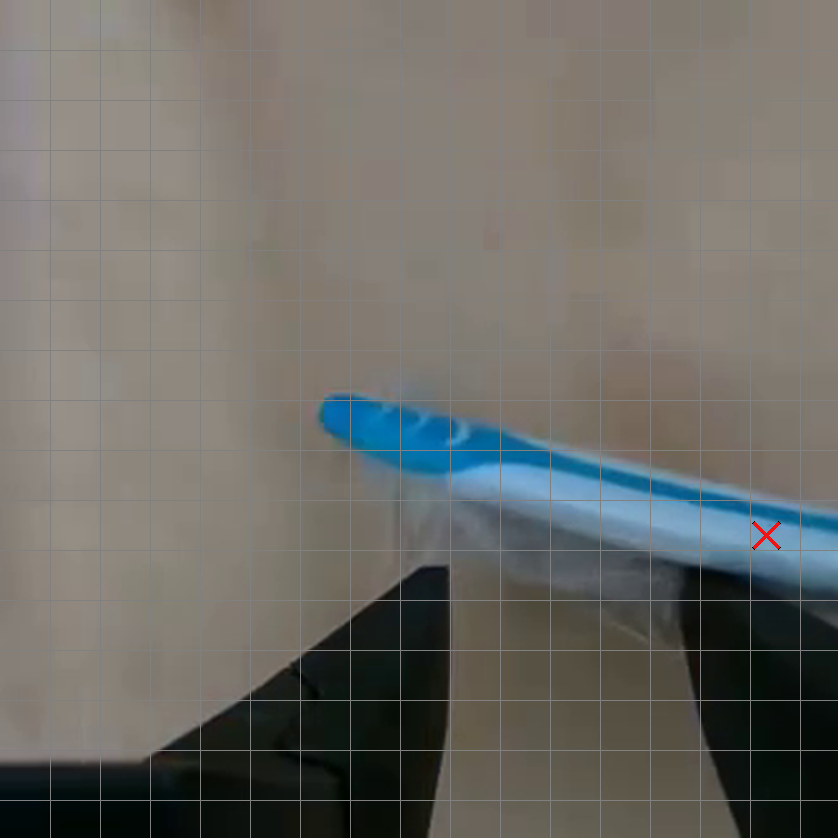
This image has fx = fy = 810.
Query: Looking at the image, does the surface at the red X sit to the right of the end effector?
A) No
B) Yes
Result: B)
